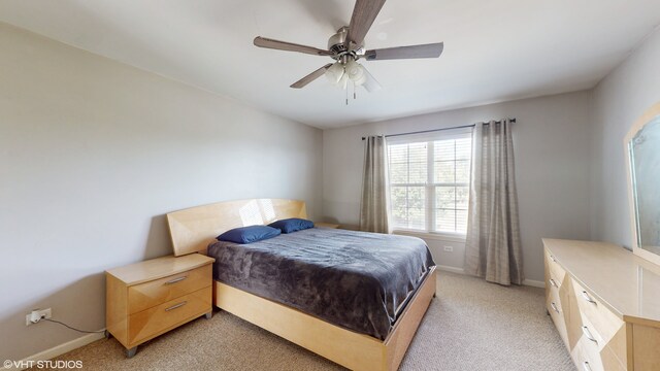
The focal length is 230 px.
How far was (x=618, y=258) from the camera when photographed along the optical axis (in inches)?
72.6

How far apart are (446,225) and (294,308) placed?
2.78 m

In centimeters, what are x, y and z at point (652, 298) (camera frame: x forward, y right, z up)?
(119, 164, -58)

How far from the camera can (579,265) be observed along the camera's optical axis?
1.72m

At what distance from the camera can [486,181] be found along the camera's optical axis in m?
3.25

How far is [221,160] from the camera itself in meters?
3.06

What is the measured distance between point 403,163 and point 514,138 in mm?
1518

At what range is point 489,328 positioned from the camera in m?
2.19

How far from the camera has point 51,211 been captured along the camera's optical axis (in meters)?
1.84

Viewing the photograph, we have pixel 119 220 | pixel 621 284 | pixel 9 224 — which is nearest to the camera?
pixel 621 284

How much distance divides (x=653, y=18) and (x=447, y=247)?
294 cm

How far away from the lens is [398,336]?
1665mm

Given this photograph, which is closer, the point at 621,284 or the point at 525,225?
the point at 621,284

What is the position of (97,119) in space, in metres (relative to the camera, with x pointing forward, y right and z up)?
(2.08, -2.06, 0.59)

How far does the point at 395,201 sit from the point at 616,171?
250 cm

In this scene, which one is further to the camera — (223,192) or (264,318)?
(223,192)

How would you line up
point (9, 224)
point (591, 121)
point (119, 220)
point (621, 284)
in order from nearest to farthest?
point (621, 284) < point (9, 224) < point (119, 220) < point (591, 121)

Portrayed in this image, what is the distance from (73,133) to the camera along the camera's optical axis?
1958 mm

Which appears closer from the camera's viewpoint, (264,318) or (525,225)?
(264,318)

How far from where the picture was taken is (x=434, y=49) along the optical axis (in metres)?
1.49

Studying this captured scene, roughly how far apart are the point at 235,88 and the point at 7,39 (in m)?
1.63

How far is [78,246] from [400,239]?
3.07 meters

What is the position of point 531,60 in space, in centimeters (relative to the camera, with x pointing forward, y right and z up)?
(218, 188, 117)
